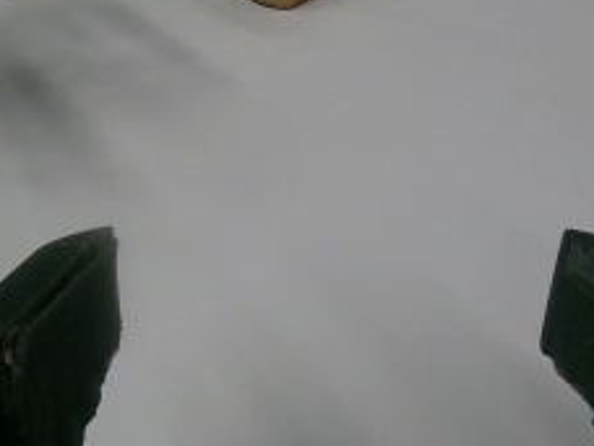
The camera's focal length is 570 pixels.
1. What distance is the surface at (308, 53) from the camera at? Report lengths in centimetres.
36.5
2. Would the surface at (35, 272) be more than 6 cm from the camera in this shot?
Yep.
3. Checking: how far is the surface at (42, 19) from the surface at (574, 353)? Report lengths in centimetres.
48.3
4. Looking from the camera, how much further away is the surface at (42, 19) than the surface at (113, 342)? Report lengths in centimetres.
37.1
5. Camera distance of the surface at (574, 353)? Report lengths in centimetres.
8.9
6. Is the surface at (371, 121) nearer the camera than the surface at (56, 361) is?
Nope.
